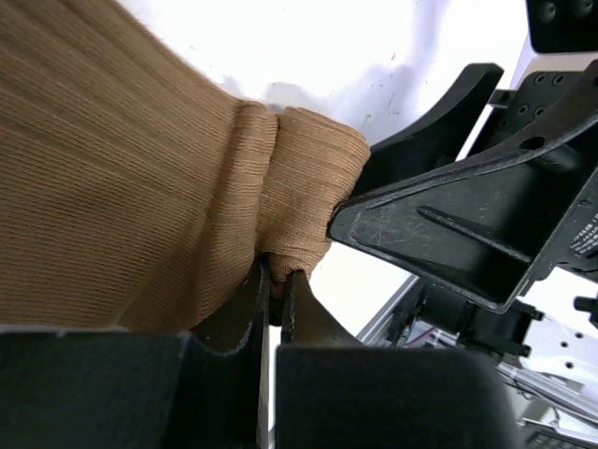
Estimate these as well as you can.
Question: To center the gripper on the brown sock near 148,181, go left or right?
[A] right [B] left
Answer: [B] left

